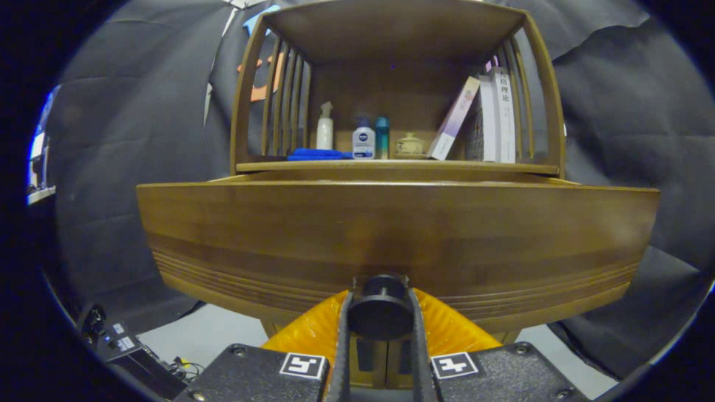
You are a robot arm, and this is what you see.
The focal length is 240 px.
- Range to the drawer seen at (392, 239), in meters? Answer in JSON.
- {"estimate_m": 0.142}
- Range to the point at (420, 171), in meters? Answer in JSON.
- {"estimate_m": 0.333}
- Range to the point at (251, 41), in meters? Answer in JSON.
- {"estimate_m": 0.322}
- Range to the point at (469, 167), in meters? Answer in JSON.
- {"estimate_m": 0.306}
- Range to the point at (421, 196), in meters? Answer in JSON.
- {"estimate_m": 0.134}
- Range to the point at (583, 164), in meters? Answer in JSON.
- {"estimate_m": 0.626}
